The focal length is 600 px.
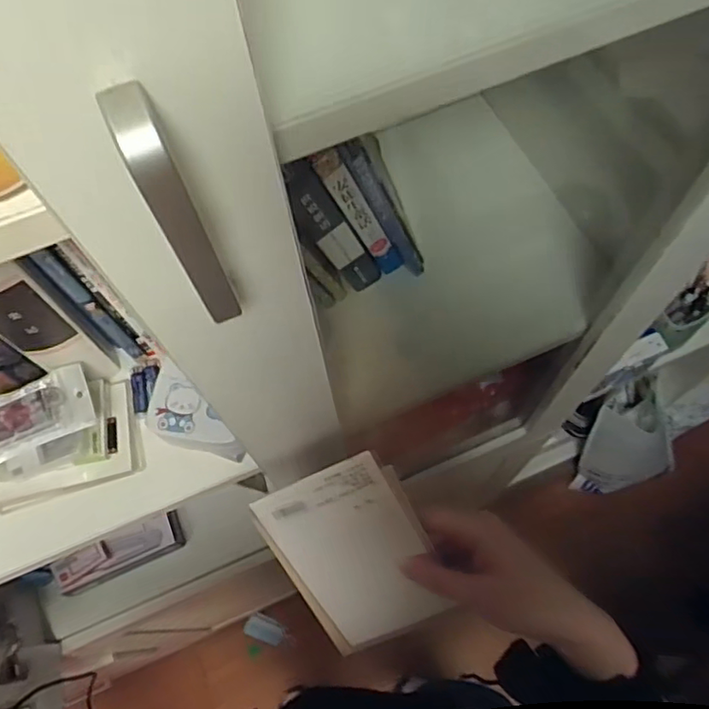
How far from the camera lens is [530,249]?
701 millimetres

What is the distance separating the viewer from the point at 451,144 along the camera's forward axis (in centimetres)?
80.7

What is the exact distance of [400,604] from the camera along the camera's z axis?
42.2 cm

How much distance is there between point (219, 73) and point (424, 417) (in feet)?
2.69

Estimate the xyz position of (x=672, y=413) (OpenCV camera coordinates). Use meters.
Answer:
(0.875, 0.161, 1.649)

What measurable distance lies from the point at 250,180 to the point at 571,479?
1.67 meters

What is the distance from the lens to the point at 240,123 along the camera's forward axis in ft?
0.58

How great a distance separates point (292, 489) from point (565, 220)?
430 mm

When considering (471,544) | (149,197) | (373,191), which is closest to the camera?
(149,197)

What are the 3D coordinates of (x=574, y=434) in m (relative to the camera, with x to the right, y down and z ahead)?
(0.569, 0.207, 1.551)

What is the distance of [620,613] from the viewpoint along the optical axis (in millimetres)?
2218

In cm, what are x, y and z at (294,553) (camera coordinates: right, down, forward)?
(-4.0, 13.4, 40.3)

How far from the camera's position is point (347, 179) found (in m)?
0.46

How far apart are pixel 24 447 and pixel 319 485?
0.28 m

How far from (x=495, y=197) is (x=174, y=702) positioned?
126.5 cm

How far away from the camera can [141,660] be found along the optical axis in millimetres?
1244

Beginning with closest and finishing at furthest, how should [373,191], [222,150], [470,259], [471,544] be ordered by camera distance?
[222,150] → [471,544] → [373,191] → [470,259]

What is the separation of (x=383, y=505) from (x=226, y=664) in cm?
120.7

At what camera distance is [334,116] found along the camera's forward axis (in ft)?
0.69

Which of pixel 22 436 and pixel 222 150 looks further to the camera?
pixel 22 436

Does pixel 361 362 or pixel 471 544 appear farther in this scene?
pixel 361 362

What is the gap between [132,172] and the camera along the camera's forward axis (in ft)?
0.50

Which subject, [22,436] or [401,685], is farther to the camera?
[401,685]
